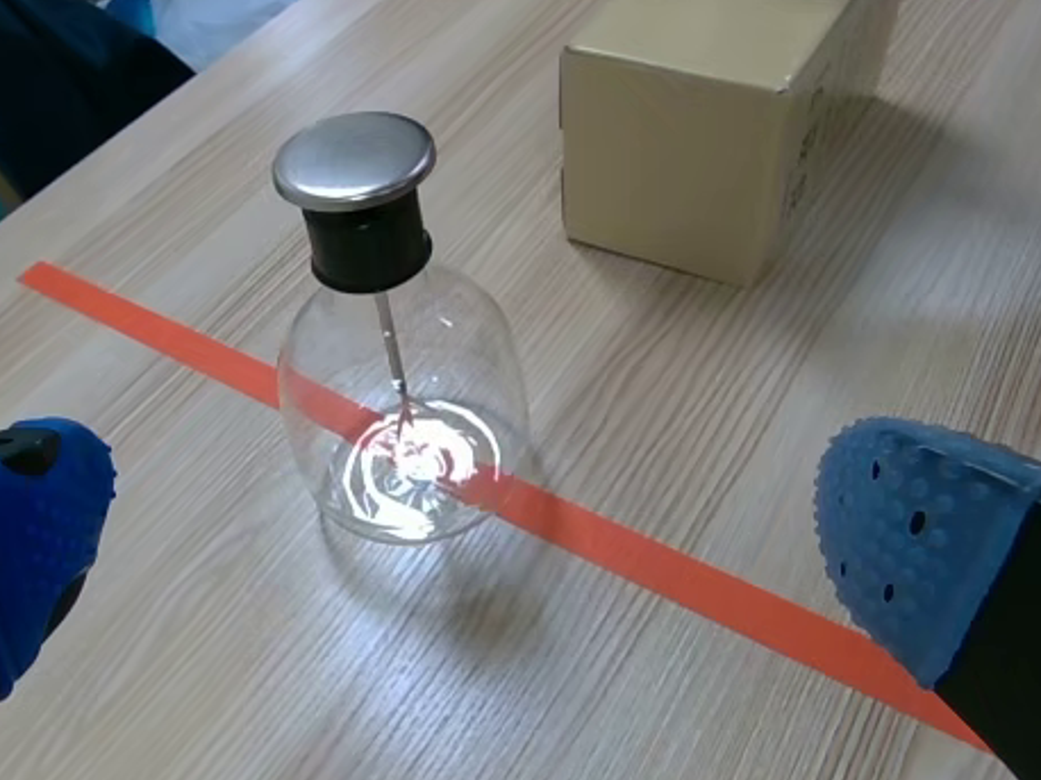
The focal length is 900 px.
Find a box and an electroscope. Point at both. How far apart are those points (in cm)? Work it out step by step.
Box: at (685, 110), depth ≈ 36.6 cm
Electroscope: at (401, 405), depth ≈ 31.3 cm
Difference in the image plane ≈ 17.0 cm
Depth difference = 36.6 − 31.3 = 5.3 cm
Total distance = √(difference in the image plane² + depth difference²) = √(17.0² + 5.3²) = 17.8 cm
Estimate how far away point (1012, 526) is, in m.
0.081
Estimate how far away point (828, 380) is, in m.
0.370
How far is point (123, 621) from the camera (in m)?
0.358
